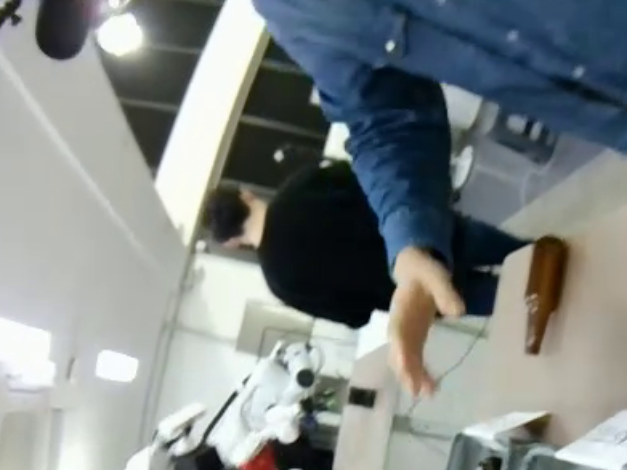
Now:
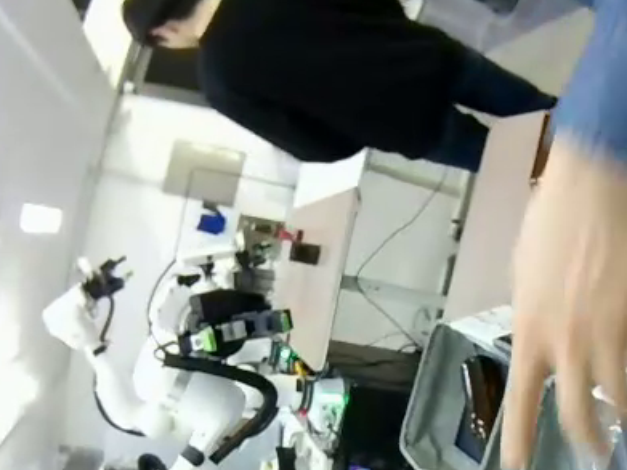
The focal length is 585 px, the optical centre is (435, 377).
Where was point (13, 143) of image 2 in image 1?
[91, 291]
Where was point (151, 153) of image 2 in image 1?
[224, 311]
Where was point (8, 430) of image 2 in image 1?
out of view
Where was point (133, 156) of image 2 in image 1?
[208, 313]
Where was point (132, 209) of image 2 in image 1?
[205, 364]
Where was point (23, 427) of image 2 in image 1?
out of view
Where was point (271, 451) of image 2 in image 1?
out of view
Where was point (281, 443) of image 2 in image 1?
out of view
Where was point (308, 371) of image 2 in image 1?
out of view
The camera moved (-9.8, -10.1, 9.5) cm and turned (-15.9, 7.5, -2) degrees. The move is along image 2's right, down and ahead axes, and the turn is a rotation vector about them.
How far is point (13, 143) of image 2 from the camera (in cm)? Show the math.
In image 1: (91, 291)
Lens distortion: too large to triangulate
Depth by eye: about 245.7 cm
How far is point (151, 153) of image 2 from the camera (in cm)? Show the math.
In image 1: (224, 311)
Lens distortion: too large to triangulate
Depth by eye: about 459.8 cm
